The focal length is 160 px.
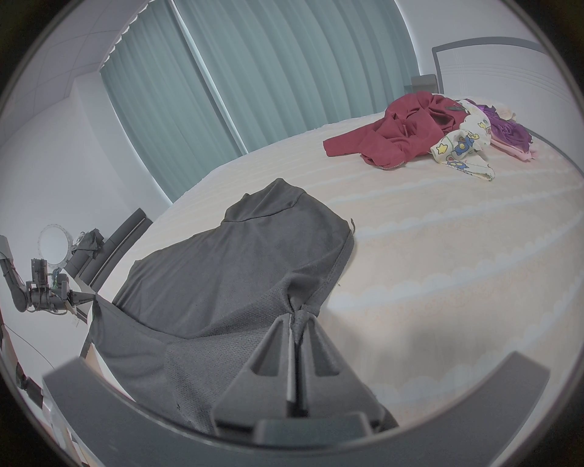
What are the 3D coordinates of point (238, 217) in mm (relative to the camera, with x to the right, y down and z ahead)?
(-103, -31, 294)

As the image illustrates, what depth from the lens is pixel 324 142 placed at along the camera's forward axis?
381 mm

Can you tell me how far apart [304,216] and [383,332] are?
0.171 m

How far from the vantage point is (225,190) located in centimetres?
55.4

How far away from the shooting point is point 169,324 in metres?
0.158

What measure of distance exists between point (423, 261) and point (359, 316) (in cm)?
8.1

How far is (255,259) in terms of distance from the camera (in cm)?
19.8

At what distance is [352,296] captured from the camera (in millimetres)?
128

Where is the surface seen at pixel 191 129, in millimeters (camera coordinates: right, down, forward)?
(-1105, -1148, 1361)

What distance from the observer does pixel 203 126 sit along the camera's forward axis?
4.413ft

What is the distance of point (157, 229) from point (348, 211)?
82.4 cm

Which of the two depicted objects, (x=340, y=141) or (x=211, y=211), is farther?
(x=211, y=211)

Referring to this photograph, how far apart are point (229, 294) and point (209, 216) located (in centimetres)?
31.5

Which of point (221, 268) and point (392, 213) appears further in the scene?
point (221, 268)

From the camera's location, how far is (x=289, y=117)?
4.050 ft

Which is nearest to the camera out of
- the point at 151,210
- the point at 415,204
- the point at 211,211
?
the point at 415,204

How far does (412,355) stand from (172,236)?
1.906 feet

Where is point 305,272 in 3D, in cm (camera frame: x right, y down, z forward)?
(1.3, 3.5, 13.9)

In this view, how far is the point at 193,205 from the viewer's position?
605 mm

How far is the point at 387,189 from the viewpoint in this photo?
21.5 centimetres

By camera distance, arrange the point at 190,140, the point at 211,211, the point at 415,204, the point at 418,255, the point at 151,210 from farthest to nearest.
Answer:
1. the point at 151,210
2. the point at 190,140
3. the point at 211,211
4. the point at 415,204
5. the point at 418,255

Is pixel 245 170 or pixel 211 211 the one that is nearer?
pixel 211 211

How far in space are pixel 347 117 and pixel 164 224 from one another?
5.157 feet
